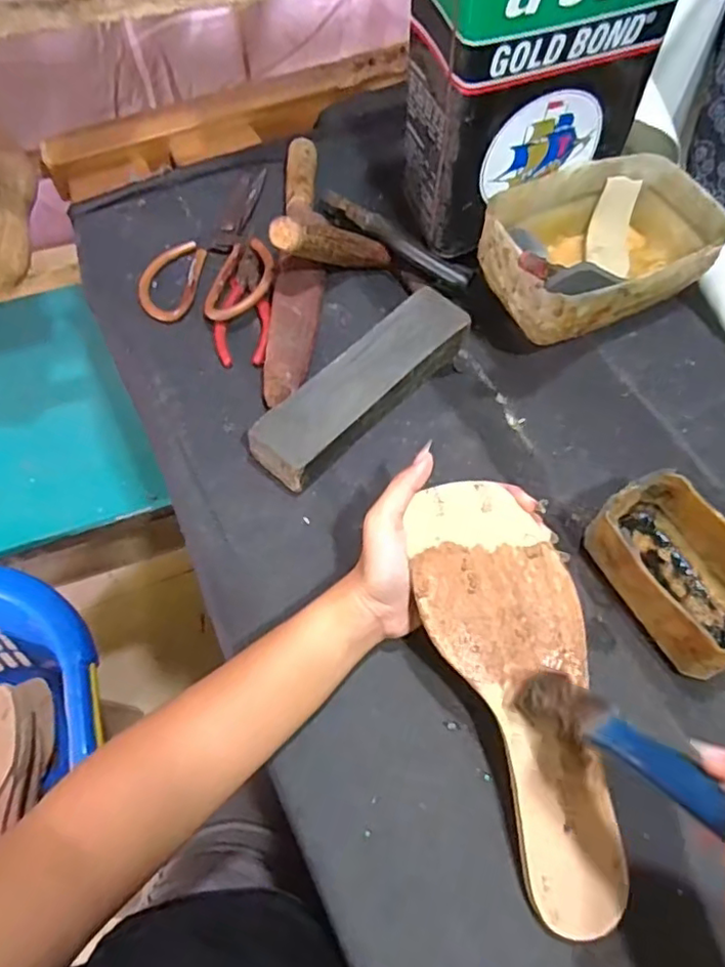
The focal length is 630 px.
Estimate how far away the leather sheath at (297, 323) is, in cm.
50.4
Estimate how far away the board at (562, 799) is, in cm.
35.1
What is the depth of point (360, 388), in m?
0.462
